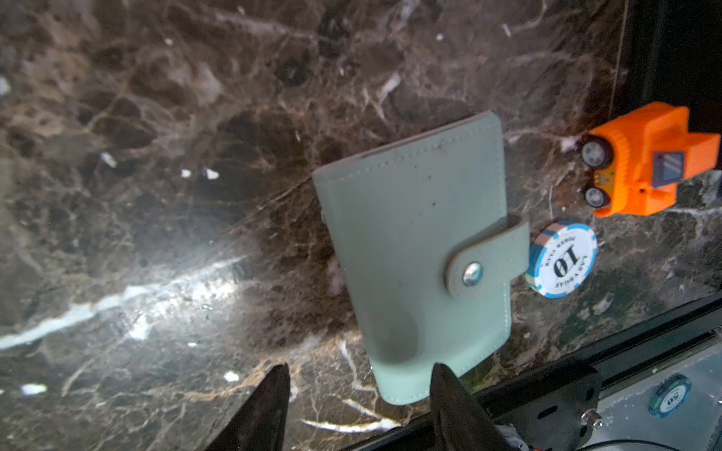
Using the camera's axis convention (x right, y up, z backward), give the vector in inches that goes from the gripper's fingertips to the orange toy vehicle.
[4.8, 3.1, -0.4]

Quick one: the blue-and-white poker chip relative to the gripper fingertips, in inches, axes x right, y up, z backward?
[4.2, 1.5, -1.5]

